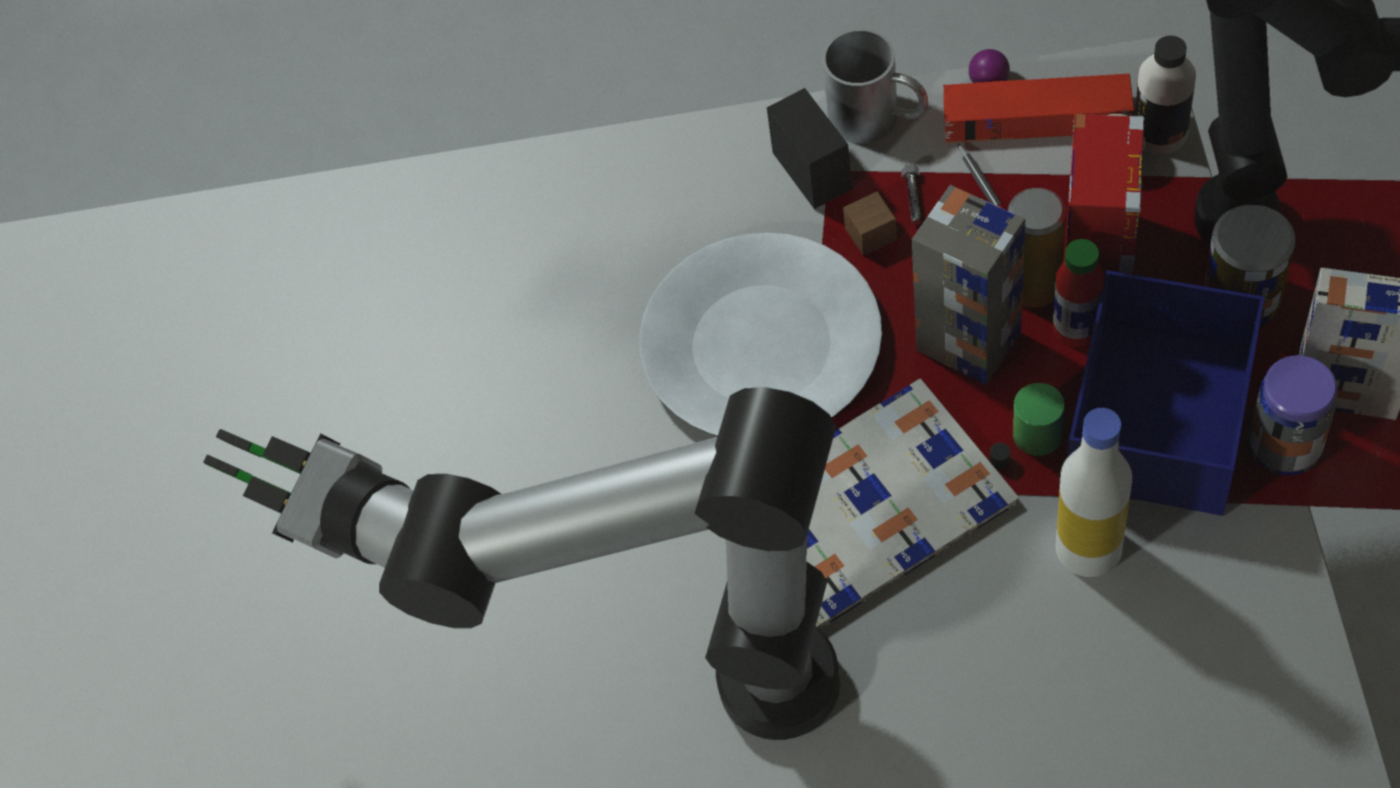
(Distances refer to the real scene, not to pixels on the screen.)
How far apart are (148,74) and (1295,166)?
1.783m

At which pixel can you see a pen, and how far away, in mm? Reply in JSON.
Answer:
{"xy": [980, 178], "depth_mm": 2159}

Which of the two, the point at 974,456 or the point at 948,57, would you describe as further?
the point at 948,57

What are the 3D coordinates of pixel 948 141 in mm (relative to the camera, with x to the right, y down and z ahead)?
(254, -258, 2194)

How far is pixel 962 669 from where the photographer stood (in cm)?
191.0

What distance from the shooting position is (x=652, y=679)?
1.938m

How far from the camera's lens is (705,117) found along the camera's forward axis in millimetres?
2248

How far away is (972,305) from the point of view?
1943 millimetres

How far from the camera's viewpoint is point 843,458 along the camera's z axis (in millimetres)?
2015

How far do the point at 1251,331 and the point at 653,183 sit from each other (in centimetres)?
62.0

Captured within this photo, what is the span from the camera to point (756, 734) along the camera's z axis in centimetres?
189.1

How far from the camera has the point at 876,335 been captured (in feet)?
6.777

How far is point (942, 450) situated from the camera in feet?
6.588

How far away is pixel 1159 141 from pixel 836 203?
327mm

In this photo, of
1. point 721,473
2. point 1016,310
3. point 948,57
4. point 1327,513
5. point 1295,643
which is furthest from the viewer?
point 948,57

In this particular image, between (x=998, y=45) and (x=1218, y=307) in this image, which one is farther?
(x=998, y=45)

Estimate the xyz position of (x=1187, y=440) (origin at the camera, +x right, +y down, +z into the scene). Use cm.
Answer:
(45.2, 4.3, 199.4)

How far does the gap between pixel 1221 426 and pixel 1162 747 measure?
0.322m
